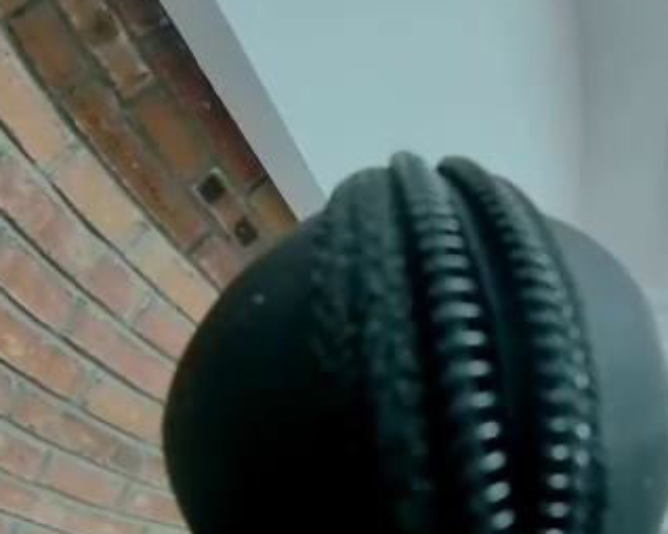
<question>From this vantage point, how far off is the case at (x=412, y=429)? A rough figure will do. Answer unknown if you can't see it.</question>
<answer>around 6cm</answer>
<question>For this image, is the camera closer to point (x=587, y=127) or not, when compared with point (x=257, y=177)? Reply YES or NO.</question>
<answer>NO</answer>
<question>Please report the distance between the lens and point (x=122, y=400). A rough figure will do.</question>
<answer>around 37cm</answer>
